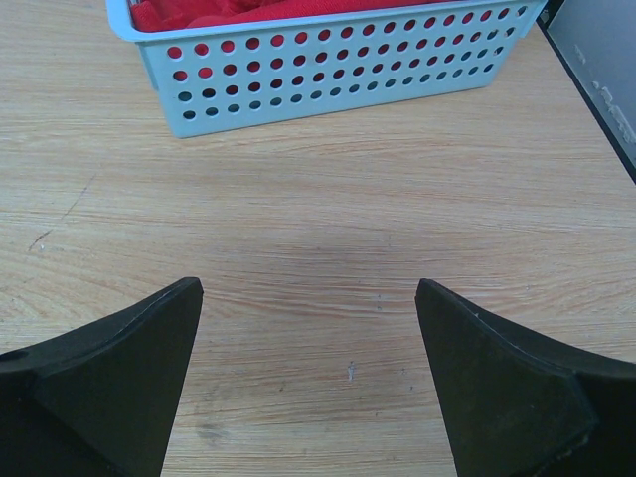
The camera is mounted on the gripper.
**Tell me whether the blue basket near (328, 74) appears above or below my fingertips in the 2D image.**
Above

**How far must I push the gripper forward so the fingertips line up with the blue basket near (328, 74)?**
Approximately 174 mm

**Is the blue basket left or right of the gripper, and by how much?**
Right: 11 mm

